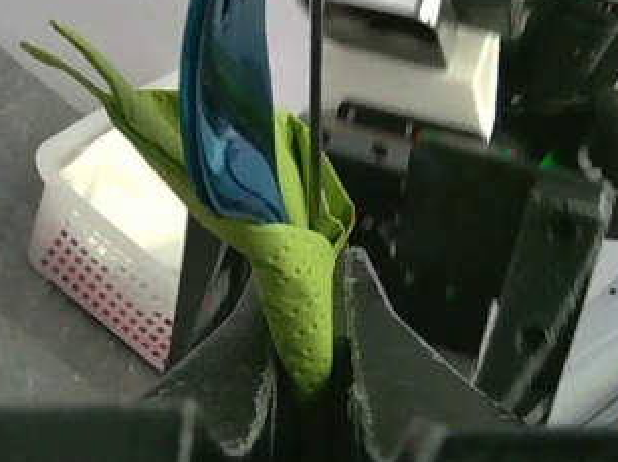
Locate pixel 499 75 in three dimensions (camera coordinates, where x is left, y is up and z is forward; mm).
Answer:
(-71, 58, 288)

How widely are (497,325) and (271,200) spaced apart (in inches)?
5.38

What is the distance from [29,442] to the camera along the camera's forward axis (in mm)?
34

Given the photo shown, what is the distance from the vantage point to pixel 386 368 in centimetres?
9.0

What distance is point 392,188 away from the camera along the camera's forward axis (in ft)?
0.853

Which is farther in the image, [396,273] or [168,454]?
[396,273]

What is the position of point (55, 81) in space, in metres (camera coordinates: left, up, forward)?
(0.279, 0.165, 0.869)

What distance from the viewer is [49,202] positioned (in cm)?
59.8

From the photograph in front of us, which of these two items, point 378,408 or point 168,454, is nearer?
point 168,454

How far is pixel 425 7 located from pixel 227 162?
0.393 feet

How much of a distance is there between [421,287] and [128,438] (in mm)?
237

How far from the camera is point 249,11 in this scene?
0.098m

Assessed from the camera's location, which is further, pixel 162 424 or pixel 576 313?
pixel 576 313

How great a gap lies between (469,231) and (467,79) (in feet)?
0.156

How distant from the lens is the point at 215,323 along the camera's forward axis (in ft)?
0.823

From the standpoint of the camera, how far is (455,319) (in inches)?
10.60

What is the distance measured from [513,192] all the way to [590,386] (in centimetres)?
38.0

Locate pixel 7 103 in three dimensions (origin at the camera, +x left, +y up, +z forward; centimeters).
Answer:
(29.9, 12.7, 78.3)

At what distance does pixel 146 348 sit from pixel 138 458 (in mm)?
635

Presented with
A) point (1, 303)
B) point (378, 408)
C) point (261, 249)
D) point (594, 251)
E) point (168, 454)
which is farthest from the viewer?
point (1, 303)

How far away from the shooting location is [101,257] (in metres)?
0.611

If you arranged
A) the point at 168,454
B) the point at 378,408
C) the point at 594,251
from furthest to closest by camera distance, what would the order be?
the point at 594,251 → the point at 378,408 → the point at 168,454

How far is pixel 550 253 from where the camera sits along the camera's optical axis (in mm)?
222
